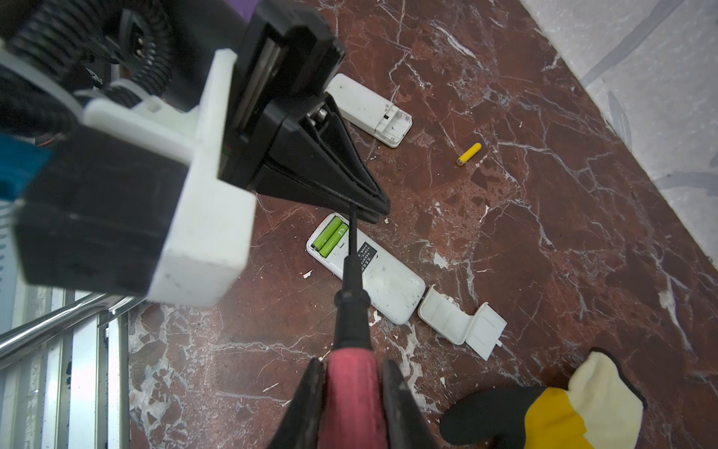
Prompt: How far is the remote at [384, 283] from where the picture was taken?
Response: It's roughly 27.1 cm from the lens.

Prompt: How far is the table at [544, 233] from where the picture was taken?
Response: It's roughly 33.3 cm from the lens.

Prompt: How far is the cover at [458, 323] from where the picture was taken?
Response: It's roughly 28.0 cm from the lens.

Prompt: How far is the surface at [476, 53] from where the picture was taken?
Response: It's roughly 43.8 cm from the lens.

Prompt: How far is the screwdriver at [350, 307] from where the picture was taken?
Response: It's roughly 10.3 cm from the lens.

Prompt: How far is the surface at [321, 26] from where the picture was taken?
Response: It's roughly 12.4 cm from the lens.

